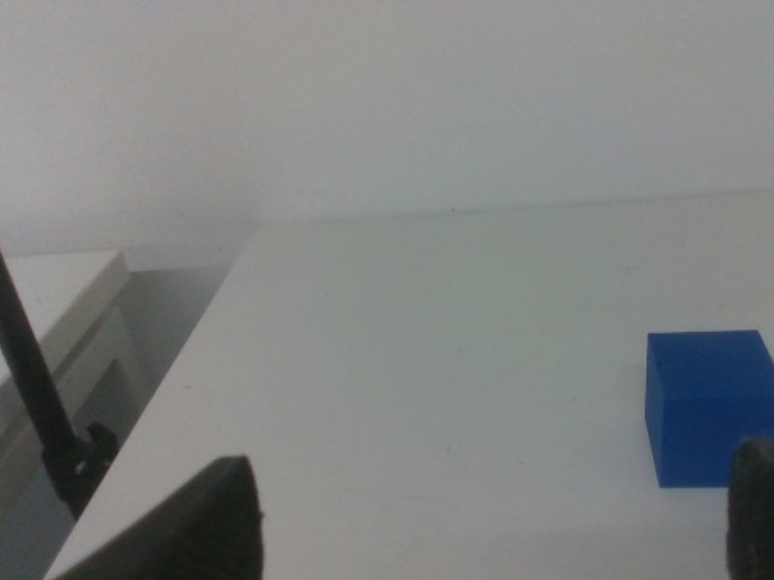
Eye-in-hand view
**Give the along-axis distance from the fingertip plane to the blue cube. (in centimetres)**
17.5 cm

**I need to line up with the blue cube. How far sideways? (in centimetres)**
right: 9.3 cm

